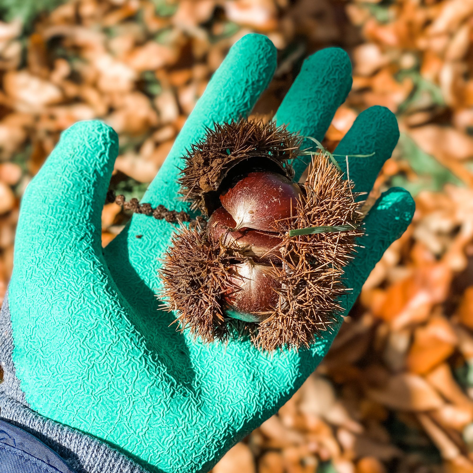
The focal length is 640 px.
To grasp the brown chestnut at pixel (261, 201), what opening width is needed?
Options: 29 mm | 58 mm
29 mm
